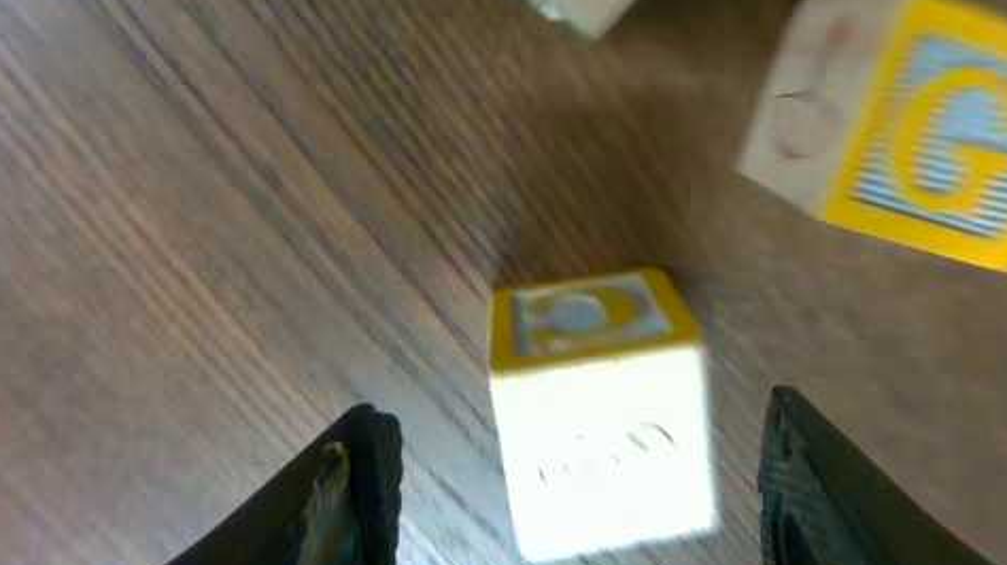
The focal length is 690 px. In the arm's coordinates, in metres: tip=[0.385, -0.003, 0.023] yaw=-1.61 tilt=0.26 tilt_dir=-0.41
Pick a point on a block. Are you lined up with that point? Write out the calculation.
Block: pixel (933, 103)
Where the gripper would land: (549, 440)
Offset right in the image ≈ 0.048 m
Offset up in the image ≈ 0.047 m
Image right, in the arm's axes = (cos(yaw), sin(yaw)) = (cos(-1.61), sin(-1.61)) = (-0.039, -0.999)
Image up, in the arm's axes = (-sin(yaw), cos(yaw)) = (0.999, -0.039)
Move = offset right · image right + offset up · image up = 0.048 · (-0.039, -0.999) + 0.047 · (0.999, -0.039) = (0.045, -0.050) m
Target = tip + move = (0.385, -0.003) + (0.045, -0.050) = (0.430, -0.053) m
Distance to move = √(0.045² + (-0.050)²) = 0.067 m
Lined up (within 0.02 m)? 0.067 ≥ 0.02, so no
